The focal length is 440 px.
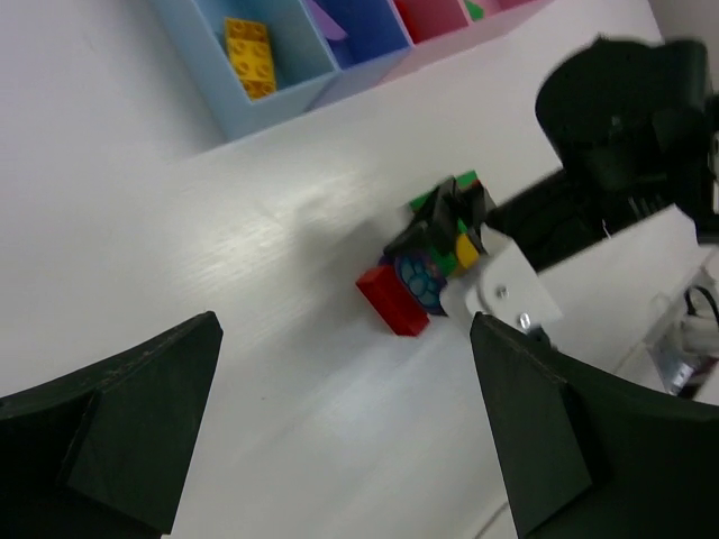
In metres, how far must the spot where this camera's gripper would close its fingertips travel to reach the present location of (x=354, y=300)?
0.228

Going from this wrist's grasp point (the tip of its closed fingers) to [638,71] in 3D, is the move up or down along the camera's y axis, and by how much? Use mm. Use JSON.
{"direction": "up", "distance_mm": 108}

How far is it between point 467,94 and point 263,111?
252 millimetres

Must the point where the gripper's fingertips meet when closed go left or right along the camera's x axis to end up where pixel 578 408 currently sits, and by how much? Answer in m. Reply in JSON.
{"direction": "right", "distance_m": 0.045}

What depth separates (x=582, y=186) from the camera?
0.818 feet

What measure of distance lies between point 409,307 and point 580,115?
0.659 feet

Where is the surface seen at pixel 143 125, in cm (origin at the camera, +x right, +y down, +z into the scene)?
(-15.8, -10.4, 31.2)

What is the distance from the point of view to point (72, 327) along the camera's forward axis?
280mm

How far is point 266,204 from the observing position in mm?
349

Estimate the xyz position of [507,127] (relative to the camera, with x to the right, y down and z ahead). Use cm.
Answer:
(15.9, -15.9, 48.7)

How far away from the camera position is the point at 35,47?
28.6 centimetres

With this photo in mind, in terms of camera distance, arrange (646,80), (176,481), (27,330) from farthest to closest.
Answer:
(27,330), (646,80), (176,481)

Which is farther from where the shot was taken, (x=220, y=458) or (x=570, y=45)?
(x=570, y=45)

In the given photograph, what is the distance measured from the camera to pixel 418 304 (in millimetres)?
369

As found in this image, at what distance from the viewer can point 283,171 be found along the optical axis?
358 mm

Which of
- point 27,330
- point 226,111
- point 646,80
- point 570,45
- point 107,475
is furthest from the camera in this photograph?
point 570,45

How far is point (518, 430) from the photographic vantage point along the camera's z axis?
0.108 metres

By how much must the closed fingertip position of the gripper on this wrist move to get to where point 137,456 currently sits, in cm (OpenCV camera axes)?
(-4.4, 2.3, -5.2)

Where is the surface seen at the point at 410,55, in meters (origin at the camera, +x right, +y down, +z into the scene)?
(0.039, -0.177, 0.361)

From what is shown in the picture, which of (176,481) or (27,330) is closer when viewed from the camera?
(176,481)

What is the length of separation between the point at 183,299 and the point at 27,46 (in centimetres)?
19.1

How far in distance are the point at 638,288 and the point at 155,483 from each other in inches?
24.66

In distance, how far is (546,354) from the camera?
104mm

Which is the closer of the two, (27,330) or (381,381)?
(27,330)

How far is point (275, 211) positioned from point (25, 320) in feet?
0.589

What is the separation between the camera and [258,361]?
0.334 metres

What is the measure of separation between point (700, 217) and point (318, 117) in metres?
0.283
